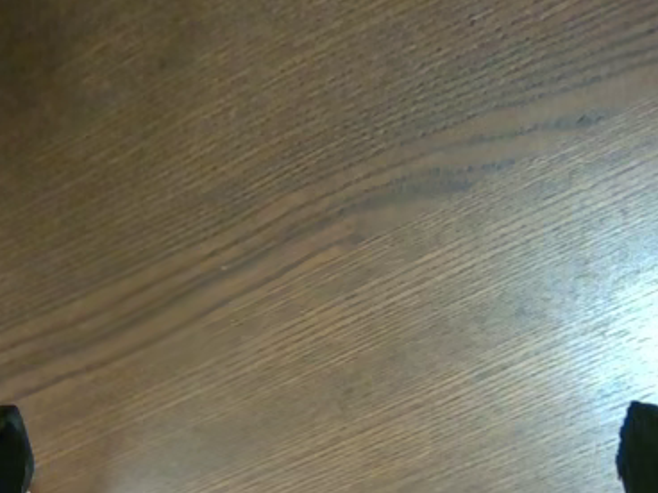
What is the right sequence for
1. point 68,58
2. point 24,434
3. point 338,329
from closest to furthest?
1. point 24,434
2. point 68,58
3. point 338,329

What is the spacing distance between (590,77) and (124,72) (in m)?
0.164

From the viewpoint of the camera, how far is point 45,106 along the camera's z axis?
0.201m

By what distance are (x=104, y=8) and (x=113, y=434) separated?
16.5cm

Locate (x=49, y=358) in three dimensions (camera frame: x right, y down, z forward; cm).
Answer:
(-11.1, 4.4, 22.7)

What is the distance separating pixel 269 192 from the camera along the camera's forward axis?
212 mm

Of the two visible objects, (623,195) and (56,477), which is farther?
(56,477)

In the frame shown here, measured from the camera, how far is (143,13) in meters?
0.194

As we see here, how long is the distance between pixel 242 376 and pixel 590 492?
0.155m

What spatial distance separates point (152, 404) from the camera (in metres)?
0.233

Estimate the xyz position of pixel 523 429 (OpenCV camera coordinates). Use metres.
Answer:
(0.079, 0.074, 0.241)

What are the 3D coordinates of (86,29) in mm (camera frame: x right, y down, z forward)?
(-84, -75, 194)

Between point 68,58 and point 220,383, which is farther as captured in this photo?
point 220,383

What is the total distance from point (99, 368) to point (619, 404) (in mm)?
209

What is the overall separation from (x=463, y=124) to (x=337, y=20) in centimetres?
5.8

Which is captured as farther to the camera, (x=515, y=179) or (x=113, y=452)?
(x=113, y=452)

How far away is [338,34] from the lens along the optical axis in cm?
19.8

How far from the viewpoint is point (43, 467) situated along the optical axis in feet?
0.786

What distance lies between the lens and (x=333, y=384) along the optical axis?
0.233 m

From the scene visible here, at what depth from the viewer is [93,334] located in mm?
225

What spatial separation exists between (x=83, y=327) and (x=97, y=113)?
0.083 metres

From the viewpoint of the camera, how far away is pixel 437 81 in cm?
20.3

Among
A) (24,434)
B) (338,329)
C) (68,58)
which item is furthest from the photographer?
(338,329)
